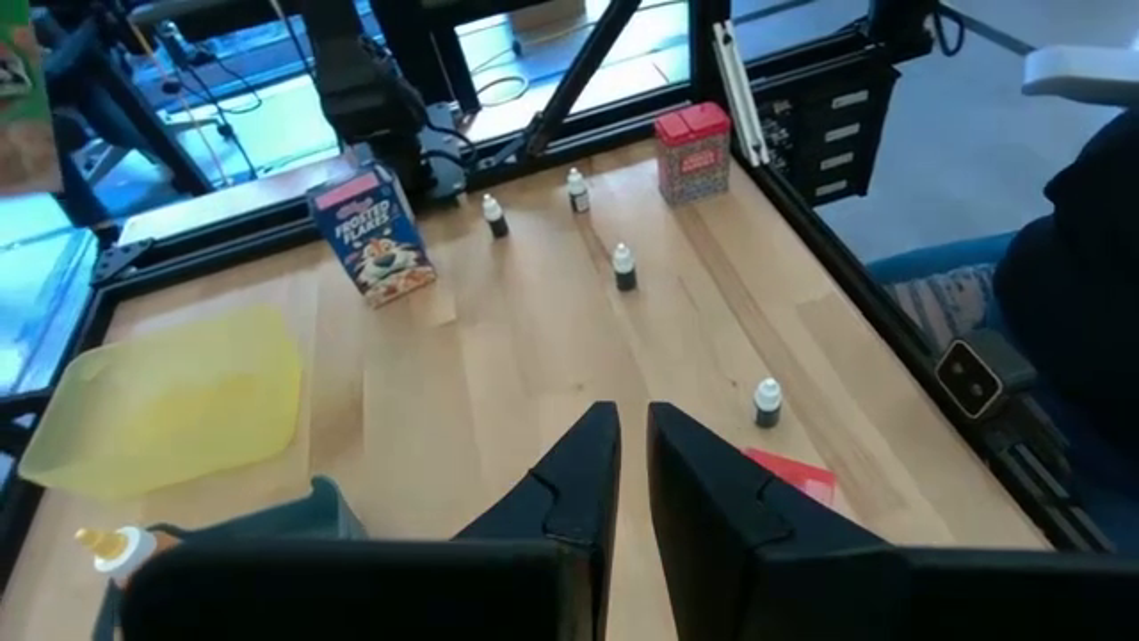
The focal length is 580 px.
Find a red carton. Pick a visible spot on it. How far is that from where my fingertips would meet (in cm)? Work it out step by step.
Where the fingertips would meet: pixel (628, 427), depth ≈ 11.0 cm
Red carton: pixel (694, 127), depth ≈ 54.3 cm
Forward = object depth - fingertip depth = 54.3 - 11.0 = 43.3 cm
Right of the fingertips ≈ 10.3 cm
Down from the fingertips ≈ -20.7 cm
Distance = √(forward² + right² + down²) = √(43.3² + 10.3² + (-20.7)²) = 49.1 cm
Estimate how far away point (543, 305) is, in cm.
54.0
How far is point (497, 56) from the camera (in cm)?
253.3
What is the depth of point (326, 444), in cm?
48.0
